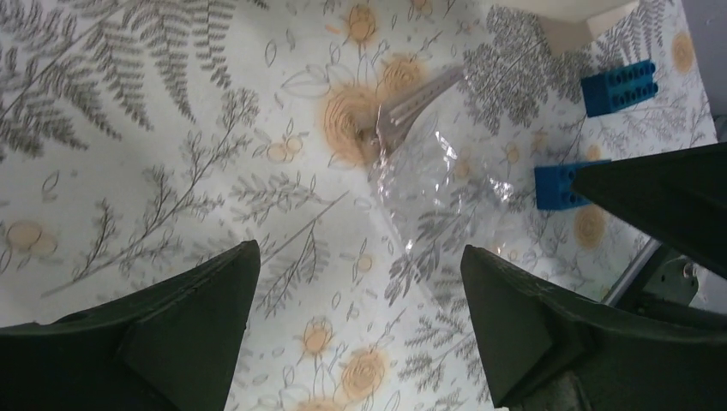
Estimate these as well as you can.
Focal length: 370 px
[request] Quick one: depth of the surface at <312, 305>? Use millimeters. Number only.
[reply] 196
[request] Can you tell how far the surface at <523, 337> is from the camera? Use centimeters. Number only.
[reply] 9.3
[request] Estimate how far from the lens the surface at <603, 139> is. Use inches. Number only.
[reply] 12.0
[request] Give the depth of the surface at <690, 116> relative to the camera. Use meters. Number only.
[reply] 0.368
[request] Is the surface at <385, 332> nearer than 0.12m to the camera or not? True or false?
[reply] False.
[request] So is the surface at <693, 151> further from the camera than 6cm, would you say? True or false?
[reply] True.
